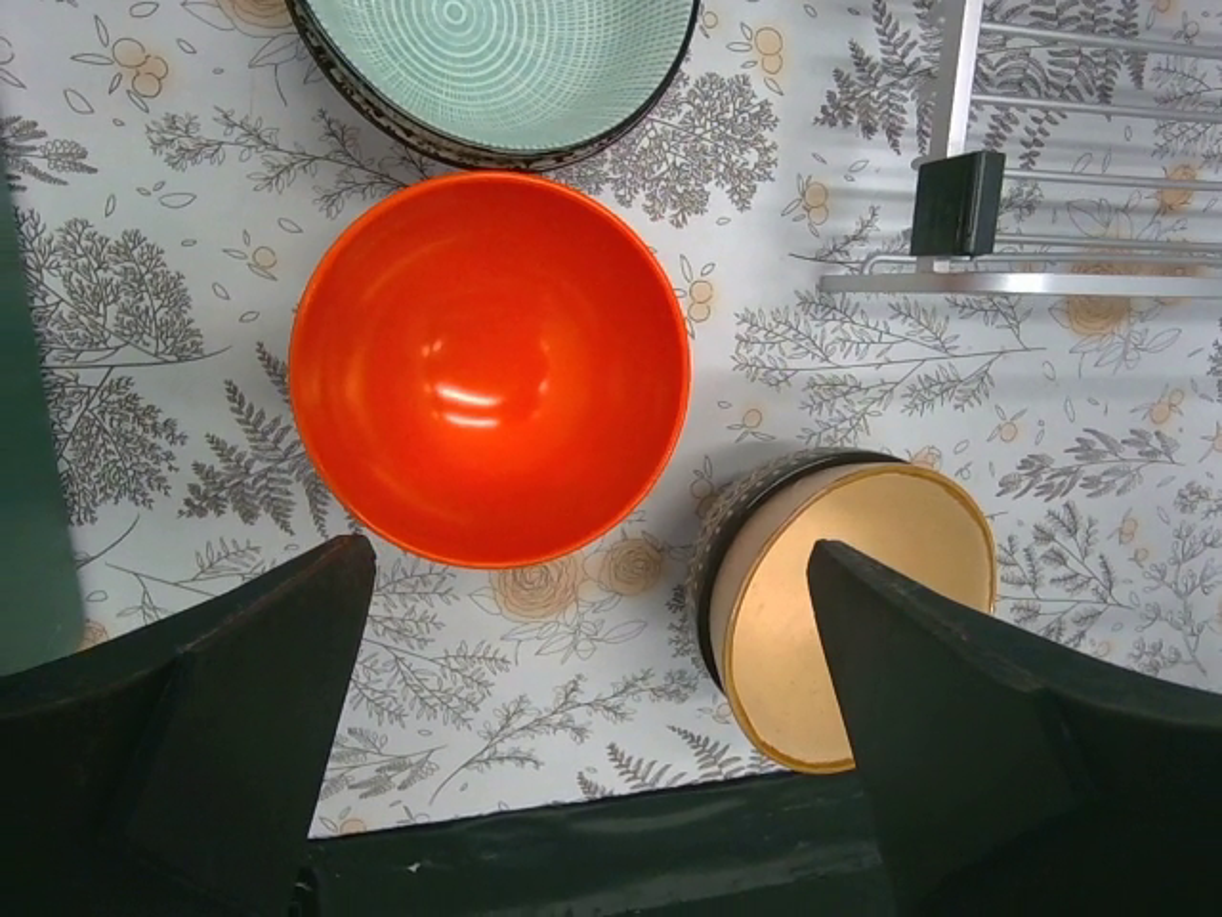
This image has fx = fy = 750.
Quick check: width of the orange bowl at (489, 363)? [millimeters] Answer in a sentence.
My estimate is 112 mm.
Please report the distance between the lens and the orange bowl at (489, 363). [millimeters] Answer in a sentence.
It's roughly 238 mm from the lens.
